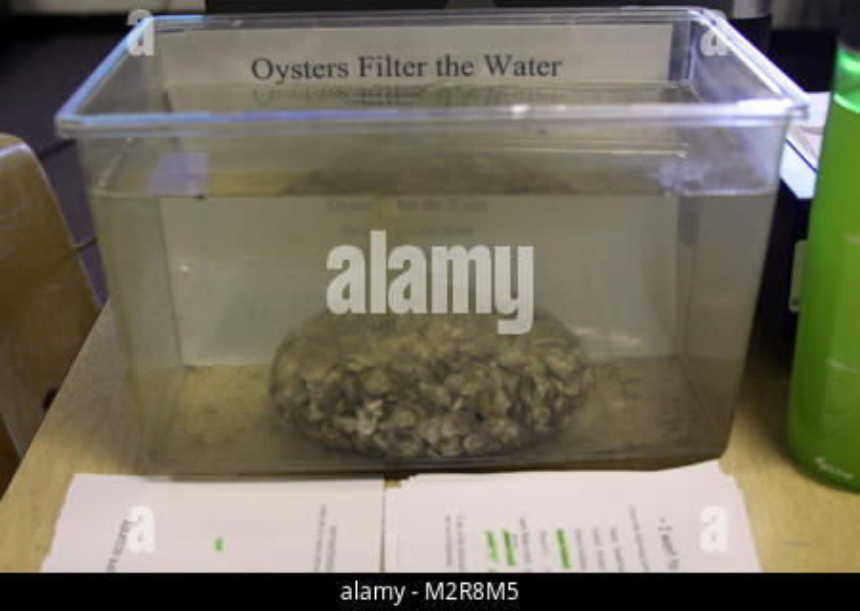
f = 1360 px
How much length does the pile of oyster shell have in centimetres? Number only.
24
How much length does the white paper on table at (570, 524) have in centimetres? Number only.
27
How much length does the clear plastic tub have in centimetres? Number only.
52
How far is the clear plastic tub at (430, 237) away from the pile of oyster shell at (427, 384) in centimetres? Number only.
11
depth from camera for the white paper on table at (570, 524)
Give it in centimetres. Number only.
102
